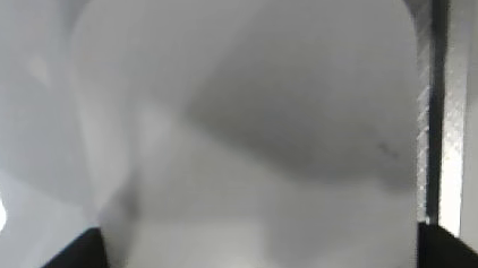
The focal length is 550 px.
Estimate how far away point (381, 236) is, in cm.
10.8
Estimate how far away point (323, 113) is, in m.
0.10
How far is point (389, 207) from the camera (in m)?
0.11
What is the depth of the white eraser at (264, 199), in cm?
10.6
